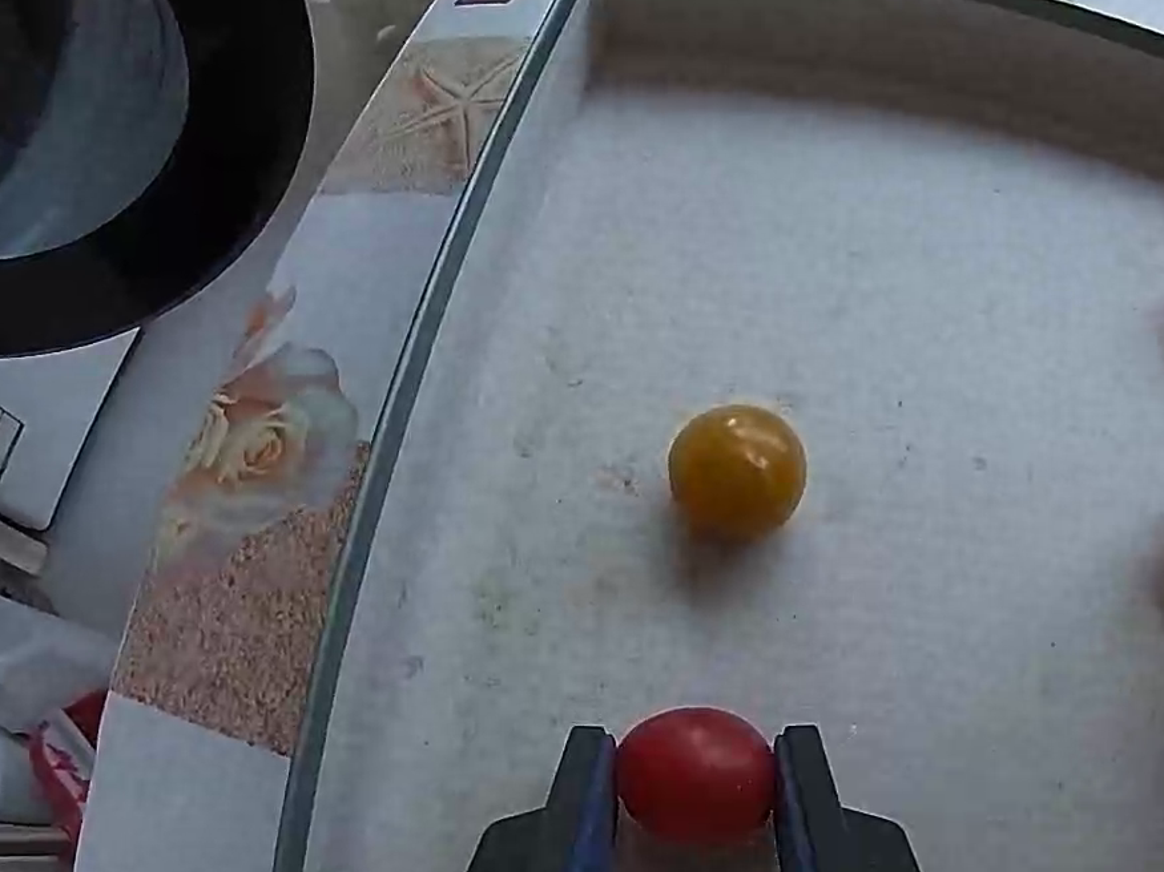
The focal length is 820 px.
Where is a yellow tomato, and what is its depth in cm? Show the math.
Position in the image: (737, 471)
Endpoints: (738, 403), (738, 545)
Size in pixels = 545 - 403 = 142 px
Actual size ≈ 2.3 cm
Depth = focal length * actual size / size in pixels = 820 * 2.3 / 142 = 13.3 cm
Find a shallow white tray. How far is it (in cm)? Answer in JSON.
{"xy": [957, 32], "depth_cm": 16.9}
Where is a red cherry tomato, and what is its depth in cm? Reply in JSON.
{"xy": [693, 772], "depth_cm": 11.4}
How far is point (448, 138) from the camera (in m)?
0.182
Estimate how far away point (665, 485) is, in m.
0.148
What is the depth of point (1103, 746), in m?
0.132
